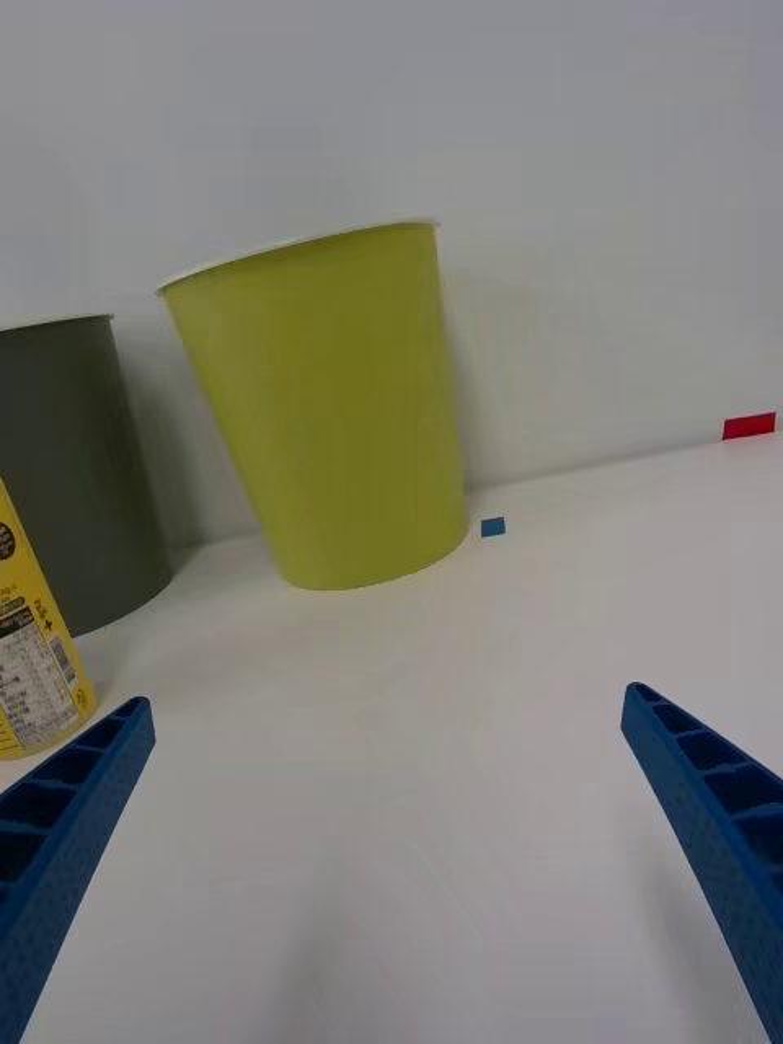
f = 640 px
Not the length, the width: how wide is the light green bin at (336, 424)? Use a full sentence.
The light green bin at (336, 424) is roughly 173 mm across.

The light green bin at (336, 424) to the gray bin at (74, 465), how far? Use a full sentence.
Measured point to point, the light green bin at (336, 424) and the gray bin at (74, 465) are 208 mm apart.

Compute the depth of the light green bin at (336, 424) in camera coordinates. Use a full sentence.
The depth of the light green bin at (336, 424) is 417 mm.

